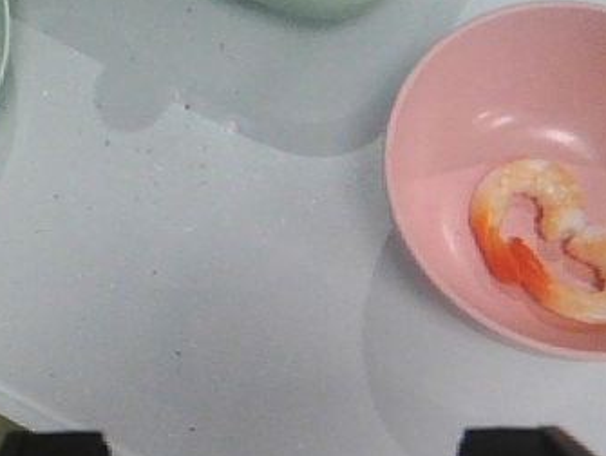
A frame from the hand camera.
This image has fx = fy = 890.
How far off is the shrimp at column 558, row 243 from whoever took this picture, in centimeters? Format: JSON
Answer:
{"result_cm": 35.7}
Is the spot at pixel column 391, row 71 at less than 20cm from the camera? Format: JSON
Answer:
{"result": false}
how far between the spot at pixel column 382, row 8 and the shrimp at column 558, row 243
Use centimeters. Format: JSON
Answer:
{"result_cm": 13.0}
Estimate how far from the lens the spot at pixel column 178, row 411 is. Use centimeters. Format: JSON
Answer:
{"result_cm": 33.1}
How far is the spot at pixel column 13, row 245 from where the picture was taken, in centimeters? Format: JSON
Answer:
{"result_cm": 35.0}
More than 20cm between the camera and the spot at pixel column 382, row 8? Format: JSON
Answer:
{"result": true}
